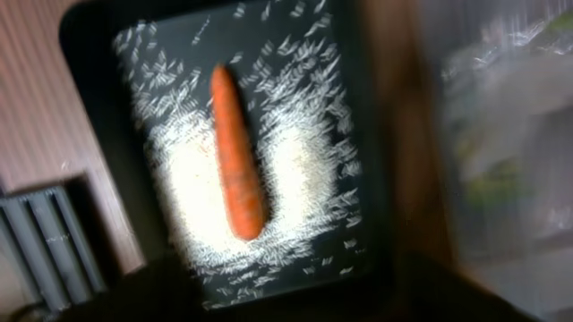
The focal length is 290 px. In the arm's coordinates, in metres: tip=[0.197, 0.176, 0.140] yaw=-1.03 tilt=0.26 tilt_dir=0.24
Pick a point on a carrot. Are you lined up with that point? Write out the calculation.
Carrot: at (237, 170)
Spot straight below the gripper: (272, 164)
Error right in the image ≈ -0.027 m
Error up in the image ≈ 0.000 m
Image right, in the arm's axes = (cos(yaw), sin(yaw)) = (cos(-1.03), sin(-1.03)) = (0.515, -0.857)
Image up, in the arm's axes = (-sin(yaw), cos(yaw)) = (0.857, 0.515)
Move = error right * image right + error up * image up = -0.027 * (0.515, -0.857) + 0.000 * (0.857, 0.515) = (-0.014, 0.023) m
Goal = tip + move = (0.197, 0.176) + (-0.014, 0.023) = (0.183, 0.199) m
Length of the move = sqrt((-0.014)^2 + 0.023^2) = 0.027 m
Lined up (within 0.02 m)? 0.027 >= 0.02, so no
